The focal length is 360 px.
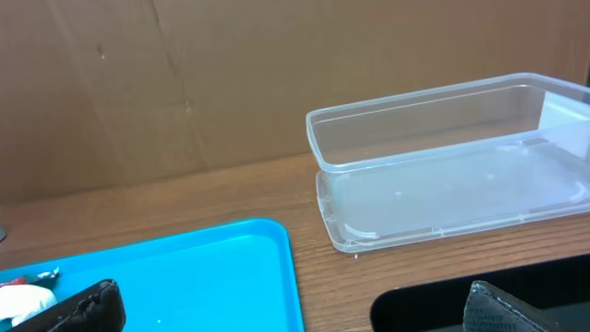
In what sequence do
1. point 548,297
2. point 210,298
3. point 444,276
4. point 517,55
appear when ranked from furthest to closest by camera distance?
point 517,55 > point 210,298 > point 444,276 > point 548,297

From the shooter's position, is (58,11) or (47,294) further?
(58,11)

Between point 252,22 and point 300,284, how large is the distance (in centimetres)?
38.8

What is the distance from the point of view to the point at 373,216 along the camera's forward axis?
1.226 feet

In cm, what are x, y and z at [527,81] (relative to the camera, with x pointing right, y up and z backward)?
(30.9, 11.2, -47.5)

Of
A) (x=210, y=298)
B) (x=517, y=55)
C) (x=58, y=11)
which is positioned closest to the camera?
(x=210, y=298)

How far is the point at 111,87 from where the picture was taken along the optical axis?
57.4 centimetres

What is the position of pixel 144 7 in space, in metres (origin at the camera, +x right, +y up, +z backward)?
(-0.220, 0.232, -0.522)

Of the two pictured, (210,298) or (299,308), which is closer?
(299,308)

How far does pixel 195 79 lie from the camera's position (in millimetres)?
573

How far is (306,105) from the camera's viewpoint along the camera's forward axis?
1.980 ft

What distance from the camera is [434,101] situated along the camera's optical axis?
48.9cm

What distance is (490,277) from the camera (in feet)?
0.888

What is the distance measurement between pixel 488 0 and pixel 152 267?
604mm

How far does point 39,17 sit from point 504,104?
682mm

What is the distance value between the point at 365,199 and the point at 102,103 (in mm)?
468

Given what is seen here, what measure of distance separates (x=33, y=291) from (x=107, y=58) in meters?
0.354

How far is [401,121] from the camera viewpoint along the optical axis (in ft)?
1.640

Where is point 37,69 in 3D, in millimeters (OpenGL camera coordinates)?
(-405, 152, -556)

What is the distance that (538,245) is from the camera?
34.6 centimetres

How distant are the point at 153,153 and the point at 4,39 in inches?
10.63

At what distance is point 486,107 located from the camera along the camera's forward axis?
19.66 inches

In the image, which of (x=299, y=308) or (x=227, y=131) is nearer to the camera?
(x=299, y=308)
